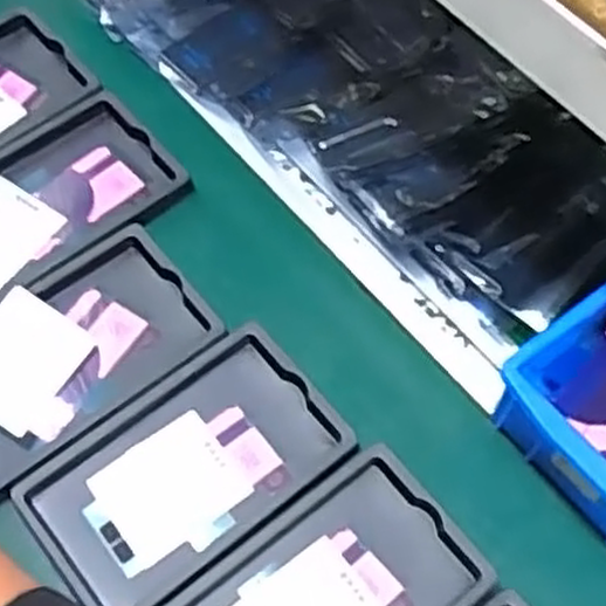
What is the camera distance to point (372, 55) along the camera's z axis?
2.013 ft

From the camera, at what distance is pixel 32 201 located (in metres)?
0.55

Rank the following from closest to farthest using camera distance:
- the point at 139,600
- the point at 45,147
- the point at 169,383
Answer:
the point at 139,600
the point at 169,383
the point at 45,147

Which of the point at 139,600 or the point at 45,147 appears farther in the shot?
the point at 45,147

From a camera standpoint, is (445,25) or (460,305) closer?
(460,305)

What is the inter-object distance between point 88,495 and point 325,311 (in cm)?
17.1

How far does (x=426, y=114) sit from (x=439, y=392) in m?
0.17

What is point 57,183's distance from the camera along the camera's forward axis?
1.828ft

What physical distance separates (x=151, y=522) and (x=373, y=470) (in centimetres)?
11.8

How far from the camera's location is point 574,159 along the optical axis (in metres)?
0.51

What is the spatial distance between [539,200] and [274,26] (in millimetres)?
227

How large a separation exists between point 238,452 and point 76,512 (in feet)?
0.29

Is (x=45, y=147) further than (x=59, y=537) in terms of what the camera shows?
Yes

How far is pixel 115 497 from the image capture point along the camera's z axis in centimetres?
46.7

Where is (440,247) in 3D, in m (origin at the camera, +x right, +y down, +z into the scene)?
(0.078, -0.032, 0.524)

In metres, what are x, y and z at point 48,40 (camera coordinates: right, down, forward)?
(-0.167, -0.172, 0.599)

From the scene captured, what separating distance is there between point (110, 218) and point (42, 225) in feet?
0.13

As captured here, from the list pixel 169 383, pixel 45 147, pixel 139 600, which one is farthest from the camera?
pixel 45 147

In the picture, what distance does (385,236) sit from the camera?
1.760 ft

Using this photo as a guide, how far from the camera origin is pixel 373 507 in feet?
1.54

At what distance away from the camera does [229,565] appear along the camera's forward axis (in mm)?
448

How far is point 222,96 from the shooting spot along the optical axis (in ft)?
1.93

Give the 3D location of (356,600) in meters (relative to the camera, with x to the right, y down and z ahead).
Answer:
(0.026, 0.148, 0.449)
